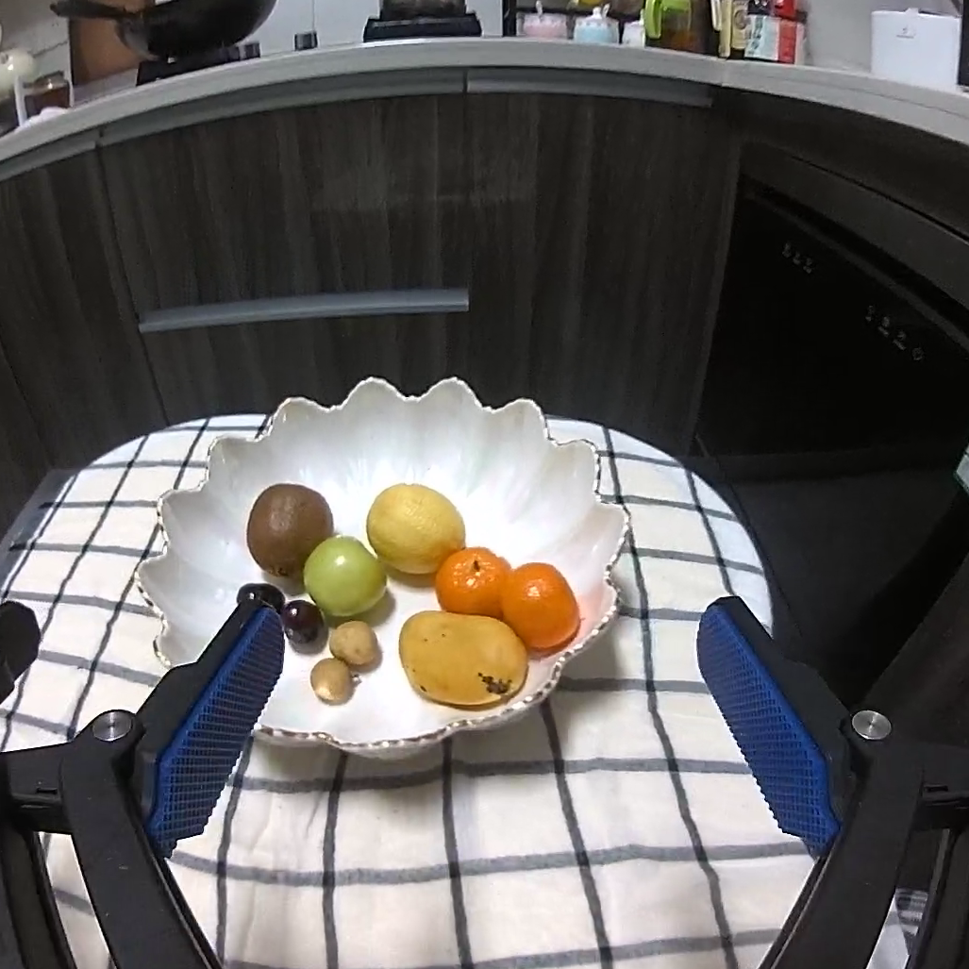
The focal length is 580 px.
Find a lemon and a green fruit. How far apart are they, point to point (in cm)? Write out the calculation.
Lemon: pixel (414, 526), depth ~ 33.6 cm
Green fruit: pixel (341, 574), depth ~ 31.4 cm
Gap in the image plane ~ 4.7 cm
Depth gap = 33.6 - 31.4 = 2.2 cm
Distance = sqrt(gap in the image plane**2 + depth gap**2) = sqrt(4.7**2 + 2.2**2) = 5.2 cm
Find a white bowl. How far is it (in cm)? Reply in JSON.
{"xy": [525, 497], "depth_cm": 39.3}
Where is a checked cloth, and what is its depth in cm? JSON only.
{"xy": [593, 855], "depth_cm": 22.4}
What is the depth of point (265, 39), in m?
1.036
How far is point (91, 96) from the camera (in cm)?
101.1
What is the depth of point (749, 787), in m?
0.244
